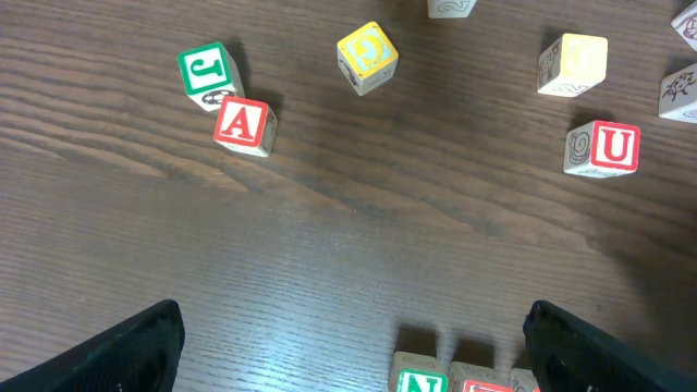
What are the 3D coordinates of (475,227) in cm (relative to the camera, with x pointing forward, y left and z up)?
(24.8, -8.7, -2.1)

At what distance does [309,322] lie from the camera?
0.242 m

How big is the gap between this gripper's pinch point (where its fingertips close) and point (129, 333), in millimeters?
51

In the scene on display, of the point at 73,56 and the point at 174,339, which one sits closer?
the point at 174,339

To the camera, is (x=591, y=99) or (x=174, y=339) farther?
(x=591, y=99)

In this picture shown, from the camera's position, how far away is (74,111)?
0.255 metres

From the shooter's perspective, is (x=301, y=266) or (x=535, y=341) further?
(x=301, y=266)

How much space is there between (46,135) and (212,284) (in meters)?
0.164

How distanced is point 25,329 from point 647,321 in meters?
0.429

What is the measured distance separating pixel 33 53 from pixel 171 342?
0.951ft

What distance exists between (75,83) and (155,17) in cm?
7.5

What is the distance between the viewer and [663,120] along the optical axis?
0.254 meters

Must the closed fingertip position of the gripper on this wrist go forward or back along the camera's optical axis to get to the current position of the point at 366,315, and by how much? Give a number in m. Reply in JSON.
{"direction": "forward", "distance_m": 0.147}

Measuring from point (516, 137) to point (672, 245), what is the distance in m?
0.132

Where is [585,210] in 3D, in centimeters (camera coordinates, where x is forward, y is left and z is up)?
(24.8, -16.6, -1.0)

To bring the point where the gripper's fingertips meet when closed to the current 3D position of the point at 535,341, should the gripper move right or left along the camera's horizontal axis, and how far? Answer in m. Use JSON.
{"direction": "right", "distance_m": 0.046}

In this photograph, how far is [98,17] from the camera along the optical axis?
0.261 m

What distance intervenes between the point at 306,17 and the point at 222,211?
0.155 m

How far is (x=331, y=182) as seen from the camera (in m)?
0.250

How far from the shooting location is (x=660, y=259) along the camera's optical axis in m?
0.245

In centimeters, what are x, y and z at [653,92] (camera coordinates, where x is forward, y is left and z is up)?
(25.6, -22.1, 7.7)

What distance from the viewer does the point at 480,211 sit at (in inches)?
9.79

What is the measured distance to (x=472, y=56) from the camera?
258 mm

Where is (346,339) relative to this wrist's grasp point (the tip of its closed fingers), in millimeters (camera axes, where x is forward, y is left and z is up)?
(146, 2, -64)

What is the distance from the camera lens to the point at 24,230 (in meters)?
0.247
